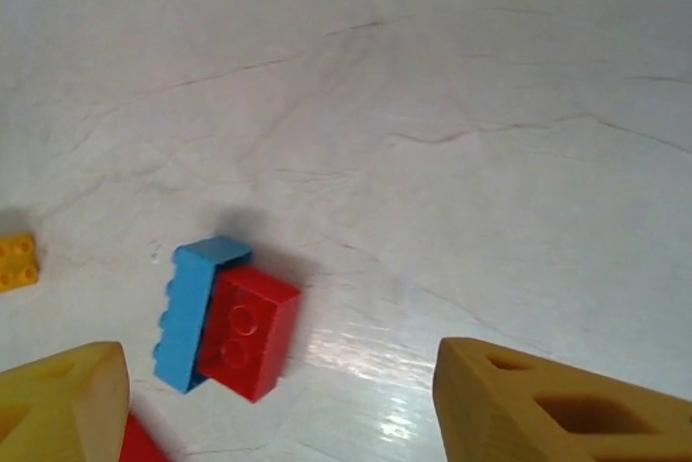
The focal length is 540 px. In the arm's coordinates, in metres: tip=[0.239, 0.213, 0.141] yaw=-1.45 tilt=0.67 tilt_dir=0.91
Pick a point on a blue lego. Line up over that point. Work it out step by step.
Blue lego: at (199, 260)
Where the gripper would land: (443, 256)
Offset right in the picture: about -0.093 m
Offset up in the picture: about -0.004 m
Picture right, in the arm's axes = (cos(yaw), sin(yaw)) = (cos(-1.45), sin(-1.45)) = (0.121, -0.993)
Picture up, in the arm's axes = (-sin(yaw), cos(yaw)) = (0.993, 0.121)
Move = offset right * picture right + offset up * picture up = -0.093 * (0.121, -0.993) + (-0.004) * (0.993, 0.121) = (-0.015, 0.092) m
New position = tip + move = (0.239, 0.213) + (-0.015, 0.092) = (0.224, 0.305) m
Distance to move = sqrt((-0.015)^2 + 0.092^2) = 0.093 m
Already lined up (within 0.02 m)? 0.093 >= 0.02, so no
